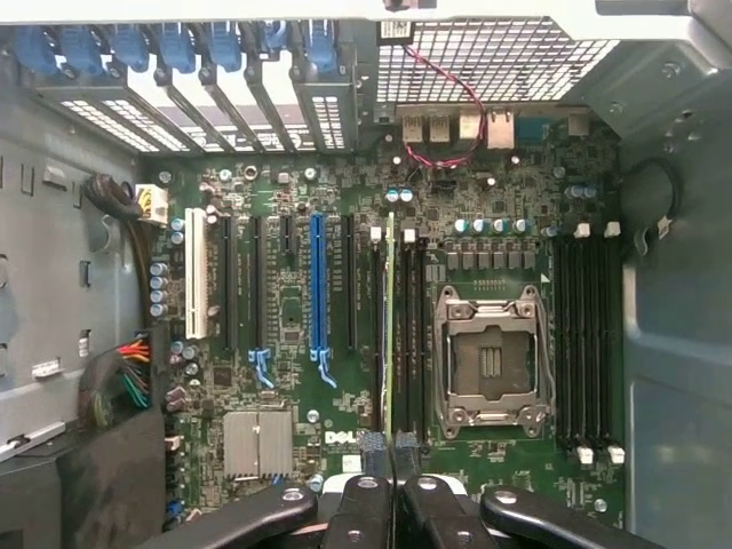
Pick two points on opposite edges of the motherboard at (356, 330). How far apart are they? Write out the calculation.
Real span ≈ 30.3 cm
Opposite edges: (173, 336), (619, 322)
Apparent span = sqrt((619 - 173)^2 + (336 - 322)^2) = 446 px
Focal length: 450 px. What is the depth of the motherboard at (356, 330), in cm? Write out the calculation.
Distance from the camera = focal length * real span / apparent span = 450 * 30.3 / 446 = 30.6 cm
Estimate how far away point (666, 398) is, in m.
0.265
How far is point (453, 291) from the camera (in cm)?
30.5
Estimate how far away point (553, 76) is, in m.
0.238
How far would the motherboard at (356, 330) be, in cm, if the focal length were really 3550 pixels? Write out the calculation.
Distance from the camera = focal length * real span / apparent span = 3550 * 30.3 / 446 = 241.2 cm
